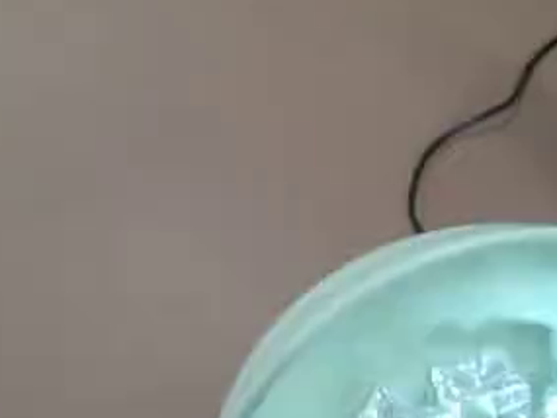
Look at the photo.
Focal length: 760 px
Point 16,264 closer than point 442,247? Answer yes or no.
No.
Point 198,139 closer than point 462,403? Answer yes or no.
No.
Point 393,268 closer than point 143,233? Answer yes or no.
Yes.
How much distance separates the camera from point 129,221 in cm? Just the number.
49.5
Taking depth into account, what's the distance between point 198,139 and point 143,233 in cm? Just the number.
8.4
Not the pixel distance, the real one: how far is point 462,403 from point 393,268 in cm? Just the number.
4.7
